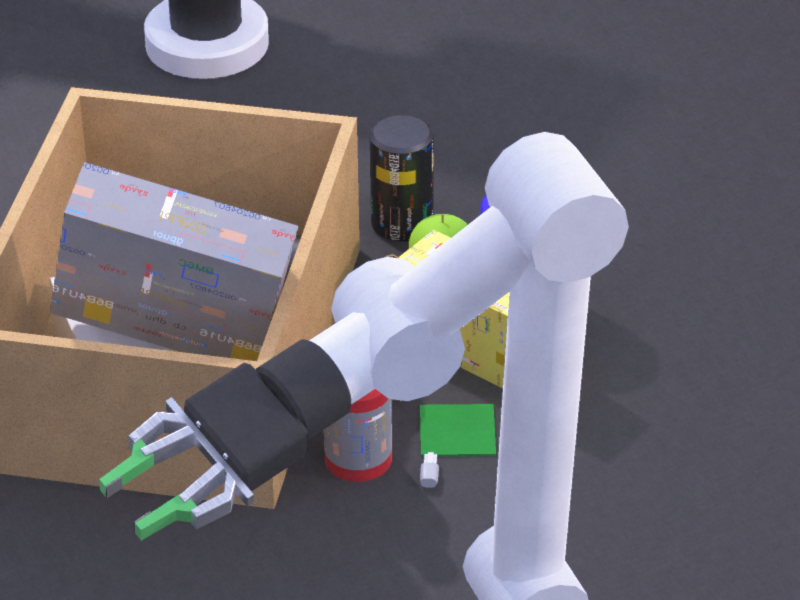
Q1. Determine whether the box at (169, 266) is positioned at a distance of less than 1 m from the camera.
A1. nope

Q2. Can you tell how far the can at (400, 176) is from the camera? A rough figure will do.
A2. It's 2.8 m away.

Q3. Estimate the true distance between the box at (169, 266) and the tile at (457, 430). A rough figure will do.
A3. About 0.3 m apart.

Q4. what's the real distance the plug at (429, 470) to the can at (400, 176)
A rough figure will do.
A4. About 0.4 m apart.

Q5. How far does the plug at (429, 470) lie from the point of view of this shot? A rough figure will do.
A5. I'd estimate 2.5 m.

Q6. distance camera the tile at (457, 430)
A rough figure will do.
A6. 2.6 m or so.

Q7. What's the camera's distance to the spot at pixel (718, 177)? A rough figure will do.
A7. Somewhere near 2.9 m.

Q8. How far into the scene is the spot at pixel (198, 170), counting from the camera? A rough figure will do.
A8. Roughly 2.8 m from the viewpoint.

